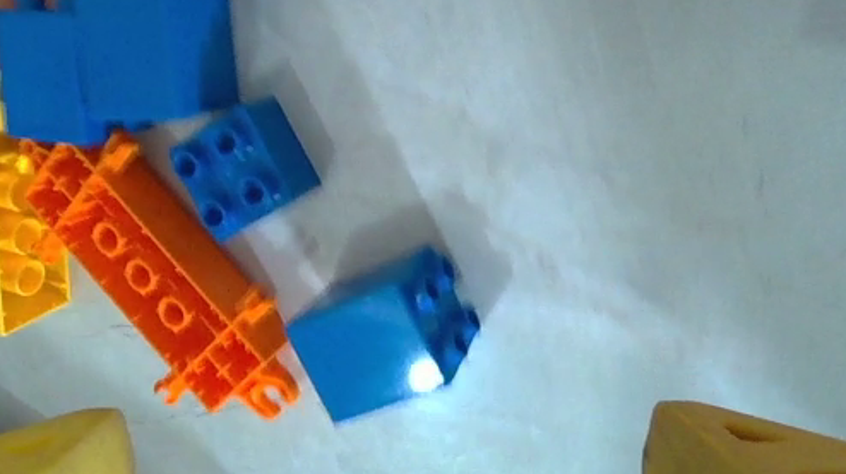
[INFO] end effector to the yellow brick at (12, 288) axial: 125mm
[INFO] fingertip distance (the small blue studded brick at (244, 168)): 116mm
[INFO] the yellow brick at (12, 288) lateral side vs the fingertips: Left
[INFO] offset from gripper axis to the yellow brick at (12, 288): 128mm to the left; 61mm down
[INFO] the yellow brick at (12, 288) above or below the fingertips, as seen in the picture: Above
